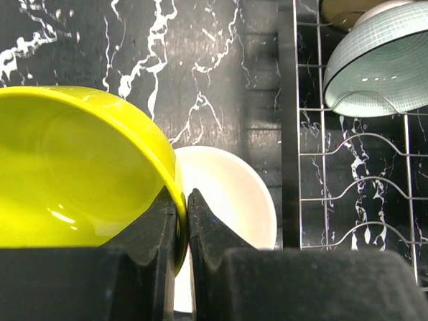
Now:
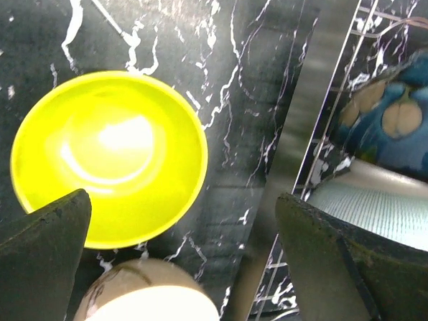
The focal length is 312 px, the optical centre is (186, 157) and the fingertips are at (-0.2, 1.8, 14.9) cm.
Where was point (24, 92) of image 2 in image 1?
[86, 36]
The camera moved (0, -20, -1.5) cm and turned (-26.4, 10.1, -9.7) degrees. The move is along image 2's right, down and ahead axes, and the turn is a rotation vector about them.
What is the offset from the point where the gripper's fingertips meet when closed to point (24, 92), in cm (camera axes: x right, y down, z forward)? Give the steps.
Match in image 1: (86, 36)
Lens distortion: small
Without the rotation = (86, 36) rotated by (26.4, -10.1, 9.7) degrees = (12, -244)
Shift in y = -244 − 92 = -336 px
Pixels from centre = -244 − 157 = -401 px
Depth = (focal length × move down − pixels from centre × move ahead) / shift = (312 × (-20) − (-401) × (-1.5)) / (-336) = (-6240 − 601.5) / (-336) = -6841.5 / (-336) = 20.4 cm
Right of the camera ≈ -10.8 cm
Down from the camera ≈ -4.3 cm
Offset = (right, down, depth) − fingertips = (-10.8, -4.3, 20.4) − (-0.2, 1.8, 14.9) = (-10.6, -6.1, 5.5) cm
Between the fingers? no
